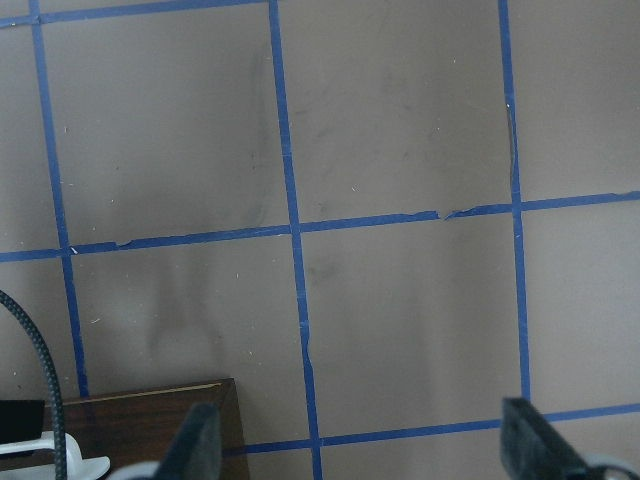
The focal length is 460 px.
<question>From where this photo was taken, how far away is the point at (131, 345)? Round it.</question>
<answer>About 50 cm</answer>
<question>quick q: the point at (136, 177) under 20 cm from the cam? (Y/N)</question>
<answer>N</answer>
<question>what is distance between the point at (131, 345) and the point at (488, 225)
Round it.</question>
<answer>About 41 cm</answer>
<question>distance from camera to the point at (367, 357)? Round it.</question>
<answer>About 51 cm</answer>
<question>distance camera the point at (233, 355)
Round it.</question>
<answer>About 50 cm</answer>
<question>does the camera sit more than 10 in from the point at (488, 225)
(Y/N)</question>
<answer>Y</answer>
